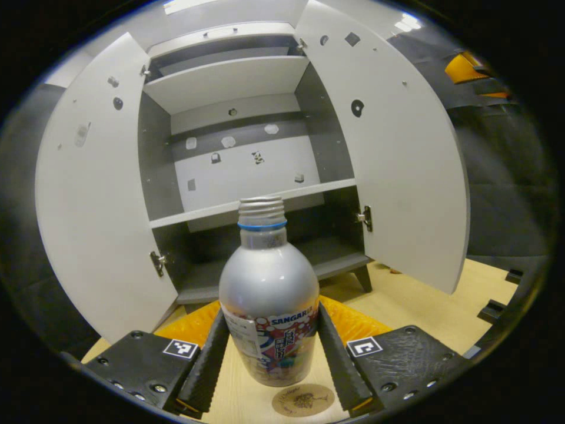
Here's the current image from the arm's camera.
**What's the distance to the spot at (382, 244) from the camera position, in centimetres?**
Maybe 32.0 centimetres.

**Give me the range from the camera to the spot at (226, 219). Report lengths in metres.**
It's about 0.560 metres away.

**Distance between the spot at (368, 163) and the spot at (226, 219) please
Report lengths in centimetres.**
About 43.1 centimetres apart.

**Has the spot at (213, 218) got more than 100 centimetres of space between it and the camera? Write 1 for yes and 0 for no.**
0

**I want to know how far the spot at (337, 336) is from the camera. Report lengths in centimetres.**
That's 7.7 centimetres.

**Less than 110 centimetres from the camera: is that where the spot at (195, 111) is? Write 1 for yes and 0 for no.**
1

